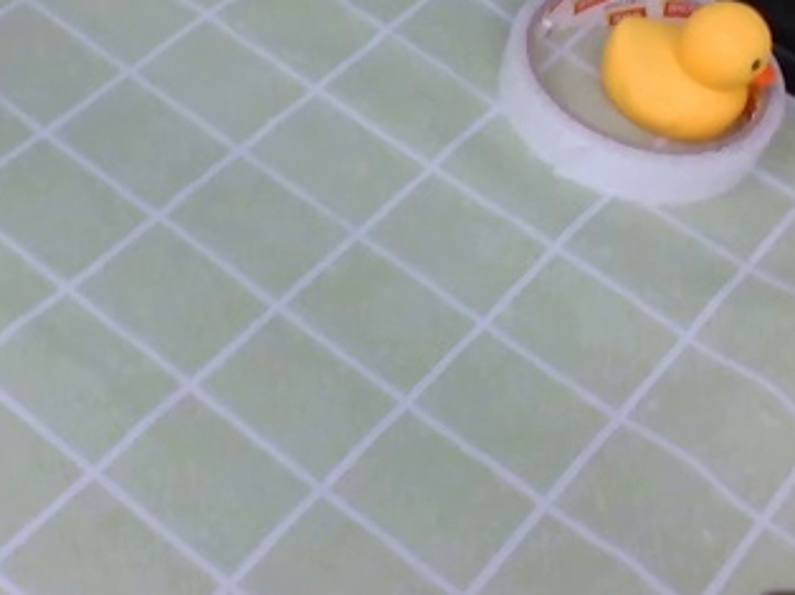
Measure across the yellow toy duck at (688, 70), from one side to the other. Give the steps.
Actual span ≈ 4.2 cm
Edges: (679, 21), (702, 141)
Span in pixels = √((702 - 679)² + (141 - 21)²) = 122 px
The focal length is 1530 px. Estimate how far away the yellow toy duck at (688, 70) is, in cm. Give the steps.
Distance = focal length · actual span / span in pixels = 1530 · 4.2 / 122 = 52.7 cm
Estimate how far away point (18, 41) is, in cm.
50.3
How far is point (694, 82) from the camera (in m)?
0.509
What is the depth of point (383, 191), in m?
0.490
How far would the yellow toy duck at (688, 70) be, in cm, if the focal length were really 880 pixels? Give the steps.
Distance = focal length · actual span / span in pixels = 880 · 4.2 / 122 = 30.3 cm
